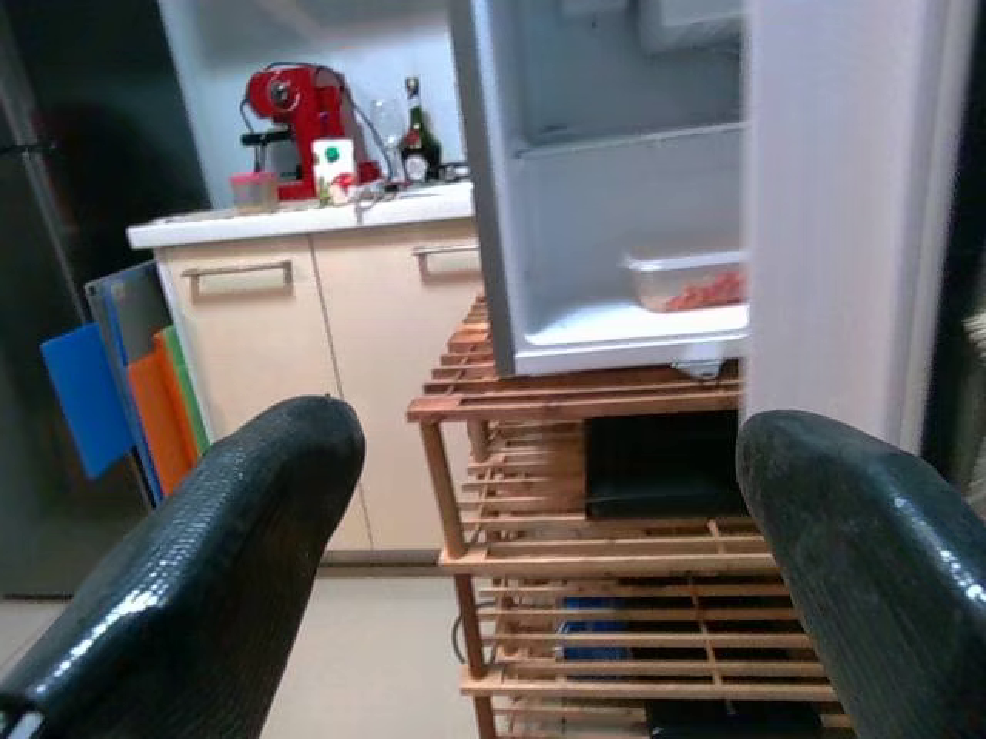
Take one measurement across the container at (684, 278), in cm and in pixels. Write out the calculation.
Physical span ≈ 6.2 cm
Edges: (684, 256), (686, 310)
Span in pixels = √((686 - 684)² + (310 - 256)²) = 54 px
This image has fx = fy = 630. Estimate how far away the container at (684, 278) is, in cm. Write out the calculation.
Distance = focal length · physical span / span in pixels = 630 · 6.2 / 54 = 72.3 cm
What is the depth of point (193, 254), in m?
1.081
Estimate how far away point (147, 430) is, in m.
1.103
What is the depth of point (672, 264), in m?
0.674
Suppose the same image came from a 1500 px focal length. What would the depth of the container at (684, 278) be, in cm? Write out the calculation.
Distance = focal length · physical span / span in pixels = 1500 · 6.2 / 54 = 172.2 cm
